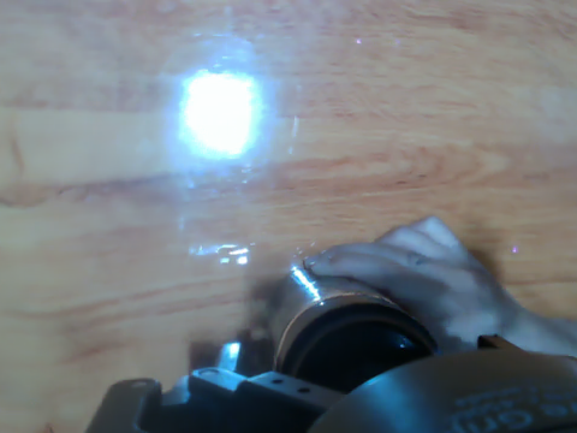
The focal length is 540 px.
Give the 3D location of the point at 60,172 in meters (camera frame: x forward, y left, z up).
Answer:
(0.302, 0.128, 0.025)

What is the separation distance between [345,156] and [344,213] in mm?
33

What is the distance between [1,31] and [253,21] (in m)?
0.139

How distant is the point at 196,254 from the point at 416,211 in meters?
0.130

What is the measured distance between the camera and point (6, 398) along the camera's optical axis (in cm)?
30.4

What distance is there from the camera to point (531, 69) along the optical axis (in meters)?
0.323

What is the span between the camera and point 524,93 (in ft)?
1.060

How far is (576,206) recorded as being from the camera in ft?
1.079

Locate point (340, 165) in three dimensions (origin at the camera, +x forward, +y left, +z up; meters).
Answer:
(0.316, -0.030, 0.030)

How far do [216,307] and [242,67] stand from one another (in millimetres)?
138

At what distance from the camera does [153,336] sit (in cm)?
31.0

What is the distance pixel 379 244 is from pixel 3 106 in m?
0.222

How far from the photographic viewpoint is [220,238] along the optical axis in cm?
31.1

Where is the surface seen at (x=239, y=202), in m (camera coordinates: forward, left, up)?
(0.311, 0.028, 0.008)

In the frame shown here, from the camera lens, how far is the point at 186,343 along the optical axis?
31.2cm

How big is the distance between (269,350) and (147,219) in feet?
0.342

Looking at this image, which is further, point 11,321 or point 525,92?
point 525,92

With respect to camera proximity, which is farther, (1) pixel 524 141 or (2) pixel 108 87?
(1) pixel 524 141

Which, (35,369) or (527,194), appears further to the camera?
(527,194)

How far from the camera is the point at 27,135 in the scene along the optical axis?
29.9 centimetres

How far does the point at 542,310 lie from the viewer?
1.083 ft
